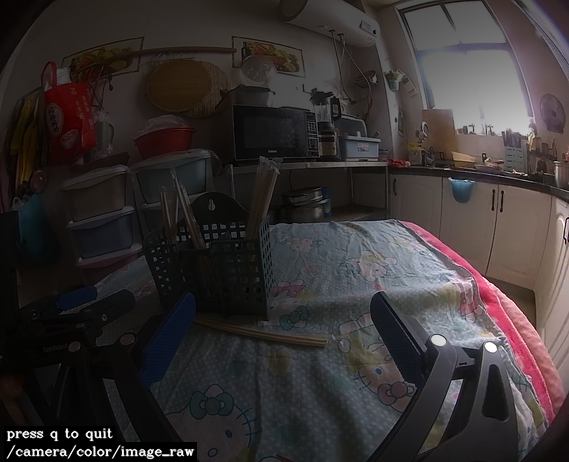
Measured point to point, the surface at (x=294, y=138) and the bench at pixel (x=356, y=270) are 835 mm apart.
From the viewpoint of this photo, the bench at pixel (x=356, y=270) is 368 mm away.
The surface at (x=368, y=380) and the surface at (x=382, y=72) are 2145 mm apart.
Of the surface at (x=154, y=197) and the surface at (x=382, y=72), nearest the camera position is the surface at (x=154, y=197).
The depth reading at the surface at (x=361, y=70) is 1506 mm.
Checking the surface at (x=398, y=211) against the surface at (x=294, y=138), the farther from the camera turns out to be the surface at (x=398, y=211).
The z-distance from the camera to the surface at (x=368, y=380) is 155 mm.
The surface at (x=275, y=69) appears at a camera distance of 1132 mm.
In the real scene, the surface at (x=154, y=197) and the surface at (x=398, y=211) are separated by 1526 mm, point to point.
